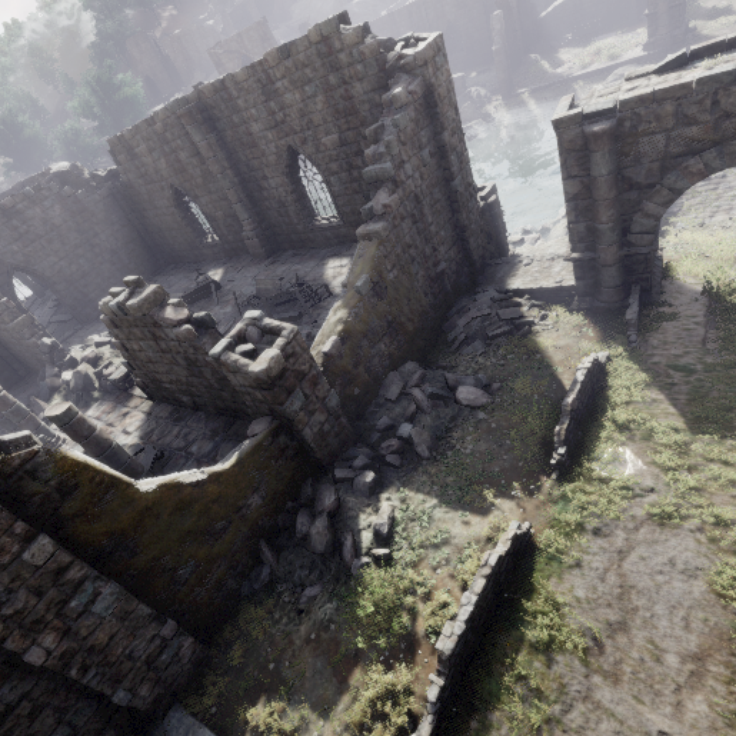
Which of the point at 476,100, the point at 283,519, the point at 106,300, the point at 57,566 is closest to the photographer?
the point at 57,566

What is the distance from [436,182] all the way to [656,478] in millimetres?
10458

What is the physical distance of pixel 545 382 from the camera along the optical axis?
38.7 ft

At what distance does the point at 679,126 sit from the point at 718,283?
178 inches

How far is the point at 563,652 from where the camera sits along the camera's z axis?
6663 millimetres

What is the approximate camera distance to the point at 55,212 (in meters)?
23.3

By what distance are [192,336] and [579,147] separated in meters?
10.4

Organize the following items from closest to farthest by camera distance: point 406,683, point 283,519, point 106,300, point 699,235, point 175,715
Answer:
1. point 406,683
2. point 175,715
3. point 283,519
4. point 106,300
5. point 699,235

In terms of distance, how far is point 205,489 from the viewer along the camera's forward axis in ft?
28.3

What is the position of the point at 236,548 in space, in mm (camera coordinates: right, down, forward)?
(-2739, 3764, 9357)

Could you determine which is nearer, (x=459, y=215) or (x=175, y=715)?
(x=175, y=715)

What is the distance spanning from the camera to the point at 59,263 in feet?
77.5

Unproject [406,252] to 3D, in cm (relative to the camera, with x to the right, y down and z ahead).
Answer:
(114, -339, 1365)

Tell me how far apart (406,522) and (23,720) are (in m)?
6.99

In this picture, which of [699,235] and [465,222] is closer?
[465,222]

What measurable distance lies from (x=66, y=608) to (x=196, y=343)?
5.68 meters

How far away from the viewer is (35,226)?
22685mm

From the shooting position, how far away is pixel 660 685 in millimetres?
6012

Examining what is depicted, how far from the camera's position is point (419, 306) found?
1433 cm

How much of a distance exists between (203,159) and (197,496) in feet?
55.5

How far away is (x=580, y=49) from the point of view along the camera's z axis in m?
39.6

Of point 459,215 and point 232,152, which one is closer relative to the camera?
point 459,215

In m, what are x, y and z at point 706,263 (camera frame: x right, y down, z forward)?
(10.36, -3.17, 14.25)
